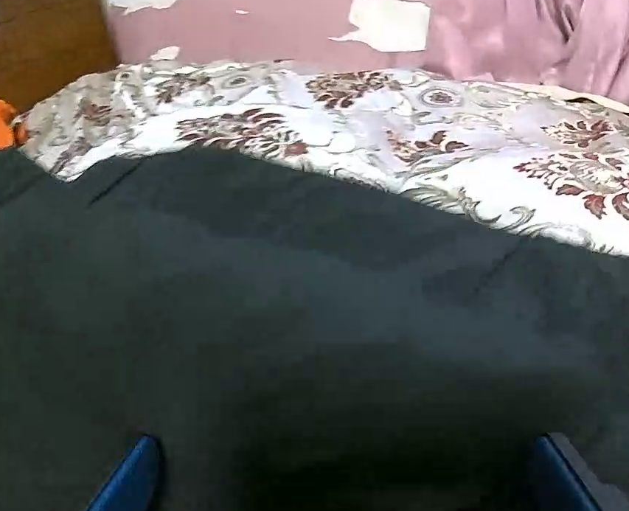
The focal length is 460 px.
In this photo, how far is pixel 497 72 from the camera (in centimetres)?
97.4

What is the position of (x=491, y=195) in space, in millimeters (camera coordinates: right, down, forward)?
(159, -58, 388)

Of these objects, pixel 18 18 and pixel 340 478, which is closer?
pixel 340 478

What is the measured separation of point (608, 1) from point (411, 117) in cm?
59.0

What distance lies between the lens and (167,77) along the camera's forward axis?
3.540 feet

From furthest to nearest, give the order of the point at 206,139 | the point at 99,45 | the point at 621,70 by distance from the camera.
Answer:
the point at 99,45
the point at 621,70
the point at 206,139

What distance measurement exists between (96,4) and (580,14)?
4.659ft

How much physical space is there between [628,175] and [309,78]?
685 millimetres

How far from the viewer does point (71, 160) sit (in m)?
0.74

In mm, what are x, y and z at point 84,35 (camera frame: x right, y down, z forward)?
(-749, -739, 1220)

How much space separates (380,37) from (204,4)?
0.56 meters

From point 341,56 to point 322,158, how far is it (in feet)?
2.54

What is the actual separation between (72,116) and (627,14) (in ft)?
4.48

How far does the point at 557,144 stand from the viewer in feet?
2.15

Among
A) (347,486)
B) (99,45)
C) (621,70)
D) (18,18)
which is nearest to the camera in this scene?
(347,486)

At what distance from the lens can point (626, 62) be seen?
2.594 feet

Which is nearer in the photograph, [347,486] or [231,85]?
[347,486]

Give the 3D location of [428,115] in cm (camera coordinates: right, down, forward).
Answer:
(19.1, -24.5, 74.1)

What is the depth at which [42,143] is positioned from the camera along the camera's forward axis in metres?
0.92

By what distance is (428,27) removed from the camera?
3.356ft

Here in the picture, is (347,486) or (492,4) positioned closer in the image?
(347,486)

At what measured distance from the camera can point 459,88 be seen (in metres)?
0.79

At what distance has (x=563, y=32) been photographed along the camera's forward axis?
85.0 centimetres
